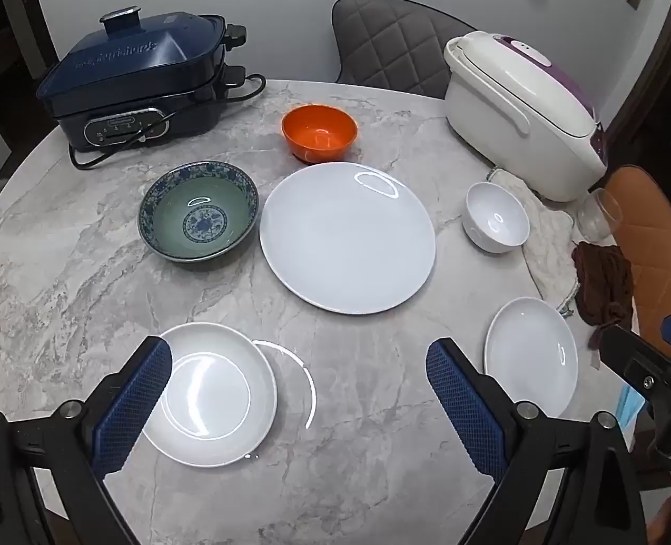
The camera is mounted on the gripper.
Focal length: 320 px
Prompt: Looking at this photo, what's the depth of the spot at (107, 397)? (Unit: m) Reply in plain English.
Response: Maybe 0.067 m.

Prompt: Checking: how far is the spot at (107, 397) from the spot at (73, 170)? (Unit: m) Reply in plain English.
Response: ~0.563 m

Prompt: What's the depth to the spot at (195, 327)? (Unit: m) Reply in plain English.
Response: It's roughly 0.326 m from the lens.

Prompt: Depth comparison between the spot at (73, 170) and the spot at (246, 49): which is farther? Reply in plain English.
Response: The spot at (246, 49) sits farther back.

Prompt: I'm trying to tell which is farther from the camera, the spot at (256, 323) or the spot at (293, 515). Reply in plain English.
Response: The spot at (256, 323) is deeper.

